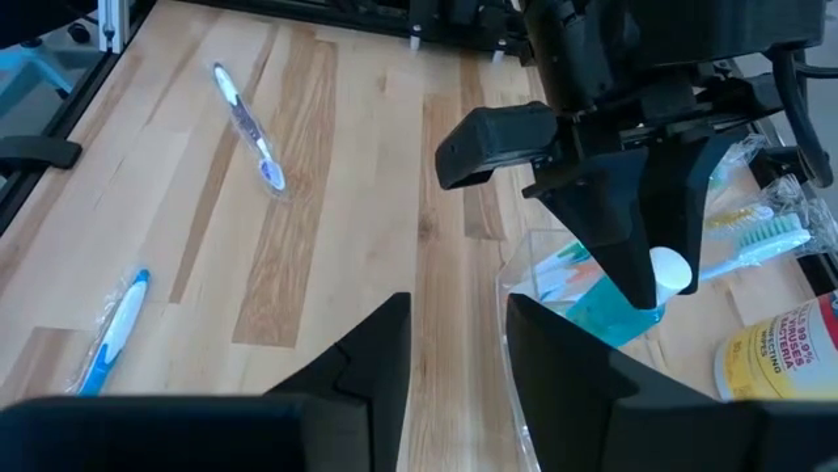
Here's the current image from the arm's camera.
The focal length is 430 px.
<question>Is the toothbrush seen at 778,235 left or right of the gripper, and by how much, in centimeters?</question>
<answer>16.3 cm right, roughly.</answer>
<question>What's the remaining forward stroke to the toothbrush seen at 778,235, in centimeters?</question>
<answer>Roughly 9.5 cm ahead of the tips.</answer>
